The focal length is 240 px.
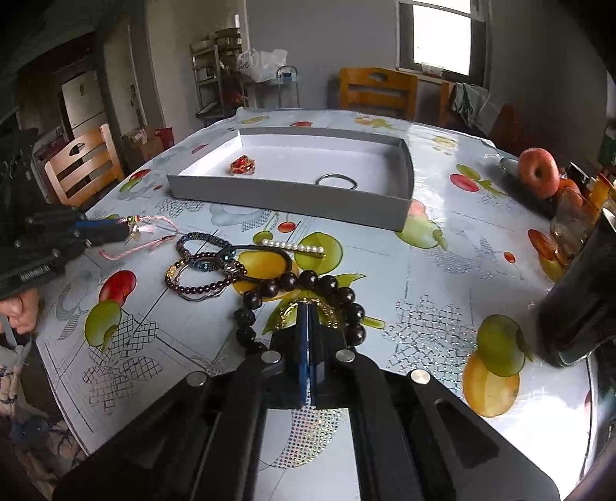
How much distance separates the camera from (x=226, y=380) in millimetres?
72

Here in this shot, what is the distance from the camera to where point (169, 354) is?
0.460ft

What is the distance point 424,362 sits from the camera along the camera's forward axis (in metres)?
0.129

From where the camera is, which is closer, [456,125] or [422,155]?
[422,155]

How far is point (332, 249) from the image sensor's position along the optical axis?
0.207 metres

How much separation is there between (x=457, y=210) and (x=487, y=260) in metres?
0.084

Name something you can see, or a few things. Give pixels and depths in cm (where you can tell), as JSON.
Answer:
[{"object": "pearl hair clip", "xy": [295, 247], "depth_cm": 20.8}, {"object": "pink cord bracelet", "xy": [148, 235]}, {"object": "metal ring", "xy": [339, 180]}, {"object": "grey tray", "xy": [293, 197], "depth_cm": 23.0}, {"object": "dark wooden bead bracelet", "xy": [308, 293]}, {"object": "red ornament", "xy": [241, 165], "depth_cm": 31.1}]

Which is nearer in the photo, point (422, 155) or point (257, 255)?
point (257, 255)

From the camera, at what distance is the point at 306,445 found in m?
0.100

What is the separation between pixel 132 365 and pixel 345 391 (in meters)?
0.161

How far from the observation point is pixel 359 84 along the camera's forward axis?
100.9 centimetres

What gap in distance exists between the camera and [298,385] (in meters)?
0.071

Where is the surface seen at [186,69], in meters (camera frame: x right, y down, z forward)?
(-1.254, -1.945, 1.706)

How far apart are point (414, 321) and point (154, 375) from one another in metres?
0.190

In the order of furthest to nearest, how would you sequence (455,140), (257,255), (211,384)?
(455,140)
(257,255)
(211,384)

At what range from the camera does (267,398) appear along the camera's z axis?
7.1cm

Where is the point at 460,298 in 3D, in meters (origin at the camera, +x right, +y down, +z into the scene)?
(0.126, 0.037, 0.160)

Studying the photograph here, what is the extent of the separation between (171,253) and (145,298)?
56 mm
